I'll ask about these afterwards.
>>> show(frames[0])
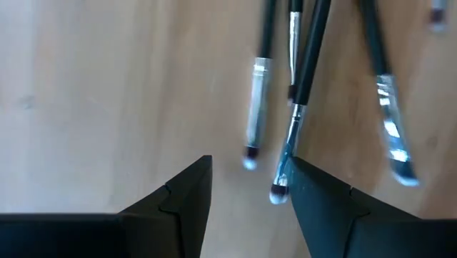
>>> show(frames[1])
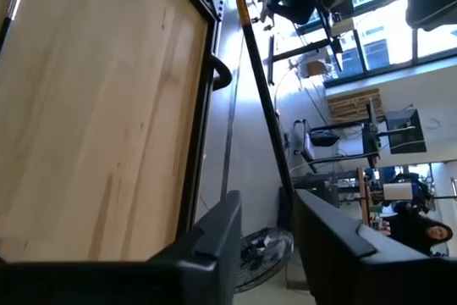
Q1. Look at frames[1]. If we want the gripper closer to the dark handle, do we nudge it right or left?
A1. Left.

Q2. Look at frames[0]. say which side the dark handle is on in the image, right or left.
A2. Right.

